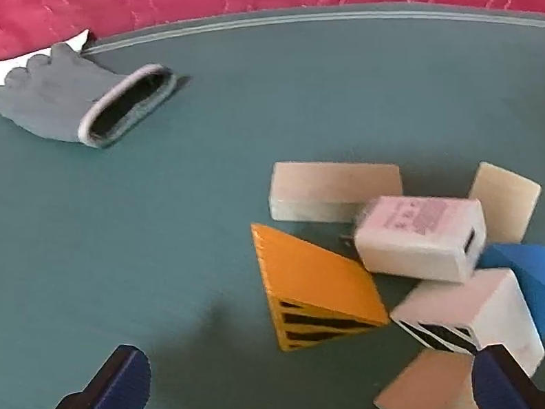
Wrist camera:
When the white block @ (404, 237) is moved over to the grey glove, does it end up farther from the camera or closer to it? farther
To get the grey glove over to the blue block @ (535, 265), would it have to move closer to the camera or farther from the camera? closer
For a robot that picked up the grey glove, which way would it carry it to reach the blue block @ (535, 265), left or right in the frame? right
The white block @ (404, 237) stays where it is. Does the blue block @ (535, 265) need to be moved left or right to reach it? left
